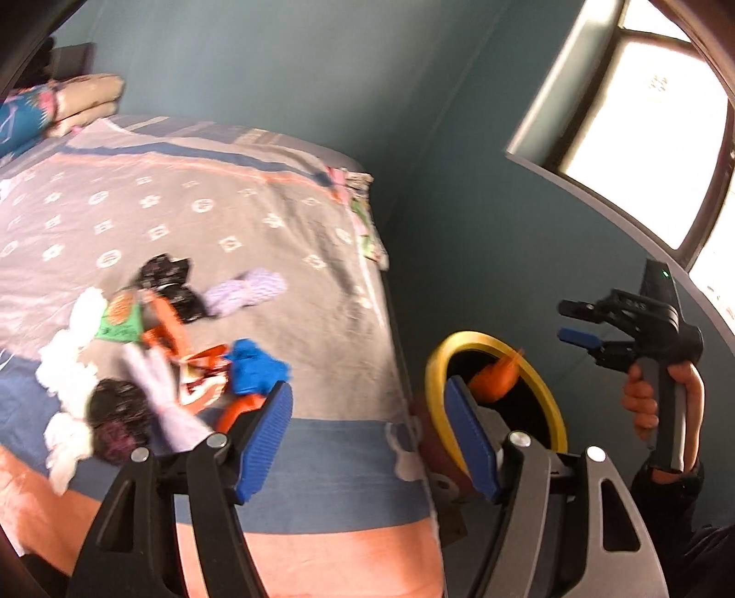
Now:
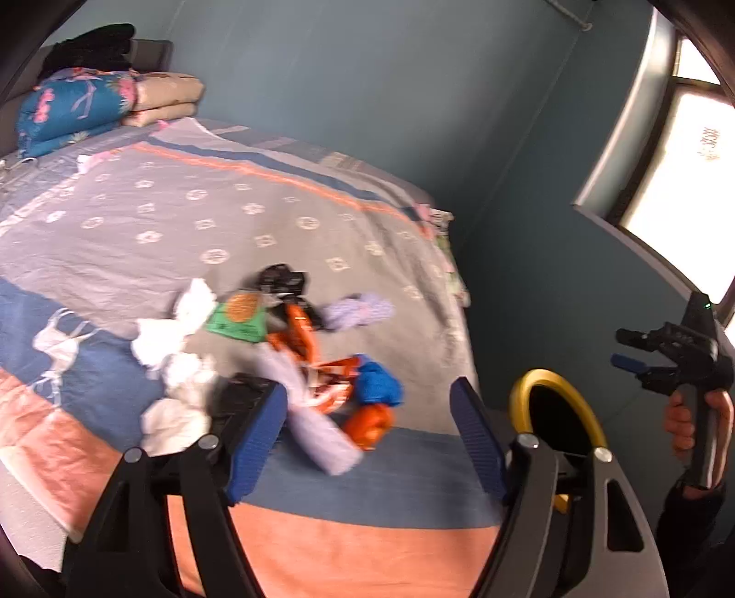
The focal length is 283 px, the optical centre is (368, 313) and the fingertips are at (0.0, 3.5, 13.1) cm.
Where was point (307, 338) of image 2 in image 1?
[172, 331]
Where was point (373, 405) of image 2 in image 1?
[246, 397]
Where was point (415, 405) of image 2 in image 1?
[308, 389]
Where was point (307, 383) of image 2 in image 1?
[179, 380]
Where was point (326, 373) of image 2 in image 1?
[196, 366]
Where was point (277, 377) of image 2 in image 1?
[140, 378]
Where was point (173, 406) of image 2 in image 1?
[64, 420]
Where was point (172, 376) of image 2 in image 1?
[63, 390]
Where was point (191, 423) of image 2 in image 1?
[78, 435]
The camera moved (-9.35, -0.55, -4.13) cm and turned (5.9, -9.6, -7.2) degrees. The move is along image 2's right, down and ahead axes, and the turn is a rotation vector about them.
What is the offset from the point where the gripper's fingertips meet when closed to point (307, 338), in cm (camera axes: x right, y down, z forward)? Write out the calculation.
In image 1: (172, 331)
Lens distortion: too large to triangulate
Estimated depth ≈ 31.1 cm
Right of the camera = (x - centre x) · depth / focal length = (307 - 368) · 31.1 / 283 = -6.7 cm
Down from the camera = (y - centre y) · depth / focal length = (338 - 313) · 31.1 / 283 = 2.7 cm
Offset = (right, down, depth) - fingertips = (-6.7, 2.7, 31.1) - (0.0, 3.5, 13.1) = (-6.7, -0.8, 18.0) cm
Between the fingers? no
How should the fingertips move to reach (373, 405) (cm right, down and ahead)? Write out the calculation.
In image 1: (246, 397)
Lens distortion: too large to triangulate
Estimated depth ≈ 29.4 cm
Right of the camera ≈ 0.5 cm
Down from the camera ≈ 9.9 cm
Offset = (right, down, depth) - fingertips = (0.5, 9.9, 29.4) - (0.0, 3.5, 13.1) = (0.5, 6.4, 16.3) cm
Between the fingers? no
